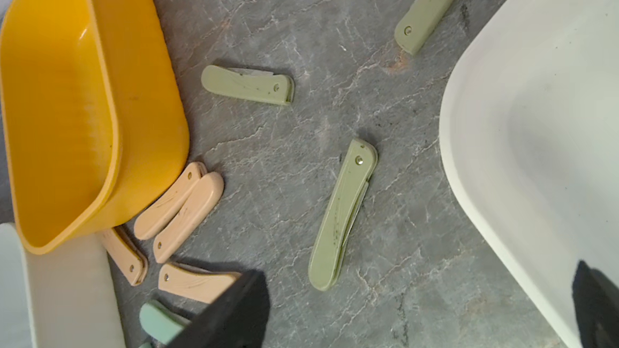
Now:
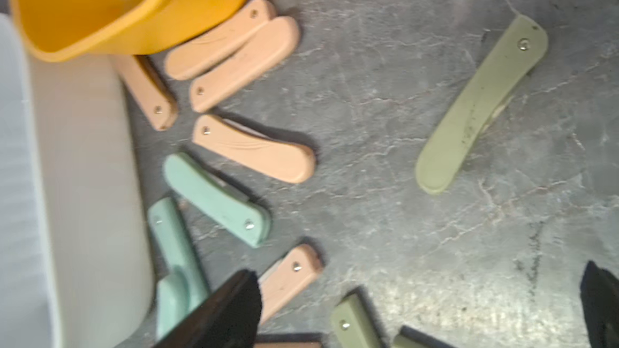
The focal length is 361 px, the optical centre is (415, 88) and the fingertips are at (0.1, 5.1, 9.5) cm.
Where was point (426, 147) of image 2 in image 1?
[313, 253]
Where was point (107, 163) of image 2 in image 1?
[94, 325]
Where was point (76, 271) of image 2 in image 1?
out of view
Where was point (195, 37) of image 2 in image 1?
[153, 202]
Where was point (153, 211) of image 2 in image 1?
out of view
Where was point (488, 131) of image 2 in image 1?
[354, 230]
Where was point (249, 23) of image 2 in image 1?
[187, 183]
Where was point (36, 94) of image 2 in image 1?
[33, 283]
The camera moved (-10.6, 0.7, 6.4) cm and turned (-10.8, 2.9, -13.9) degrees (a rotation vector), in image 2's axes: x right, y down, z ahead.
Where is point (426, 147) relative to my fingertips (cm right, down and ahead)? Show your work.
Match in image 1: (313, 253)
Lens distortion: small
With the camera's turn undone = (313, 253) rotated by (10.8, -2.9, 13.9) degrees = (272, 150)
Disparity in x = 272 − 426 = -154 px
Pixels from centre = 272 − 415 = -143 px
Depth = (focal length × move right − pixels from centre × move ahead) / disparity = (361 × (-10.6) − (-143) × 6.4) / (-154) = (-3826.6 − (-915.2)) / (-154) = -2911.4 / (-154) = 18.9 cm
Right of the camera ≈ 0.6 cm
Down from the camera ≈ 2.9 cm
Offset = (right, down, depth) − fingertips = (0.6, 2.9, 18.9) − (0.1, 5.1, 9.5) = (0.5, -2.2, 9.4) cm
Between the fingers? no
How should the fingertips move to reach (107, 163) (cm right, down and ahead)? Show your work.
Match in image 1: (94, 325)
Lens distortion: small
With the camera's turn undone = (94, 325) rotated by (10.8, -2.9, 13.9) degrees = (49, 167)
Disparity in x = 49 − 107 = -58 px
Pixels from centre = 49 − 415 = -366 px
Depth = (focal length × move right − pixels from centre × move ahead) / disparity = (361 × (-10.6) − (-366) × 6.4) / (-58) = (-3826.6 − (-2342.4)) / (-58) = -1484.2 / (-58) = 25.6 cm
Right of the camera ≈ -21.9 cm
Down from the camera ≈ 5.0 cm
Offset = (right, down, depth) − fingertips = (-21.9, 5.0, 25.6) − (0.1, 5.1, 9.5) = (-22.0, -0.1, 16.1) cm
Between the fingers? no
